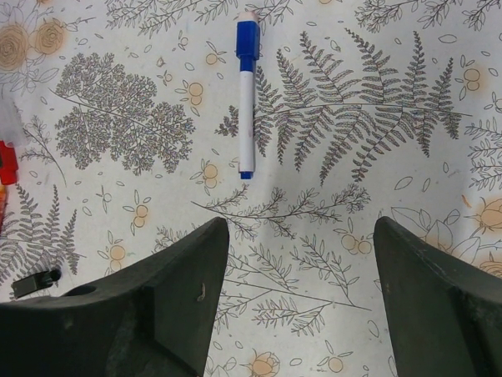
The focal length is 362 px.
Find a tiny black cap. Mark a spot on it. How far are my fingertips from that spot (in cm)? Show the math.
Where the fingertips would meet: pixel (300, 225), depth ≈ 14.9 cm
Tiny black cap: pixel (35, 281), depth ≈ 26.4 cm
Forward = object depth - fingertip depth = 26.4 - 14.9 = 11.5 cm
Right of the fingertips ≈ -19.6 cm
Down from the fingertips ≈ 5.6 cm
Total distance = √(forward² + right² + down²) = √(11.5² + (-19.6)² + 5.6²) = 23.4 cm
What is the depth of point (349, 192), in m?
0.227
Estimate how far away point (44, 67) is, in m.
0.287
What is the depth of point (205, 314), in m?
0.114
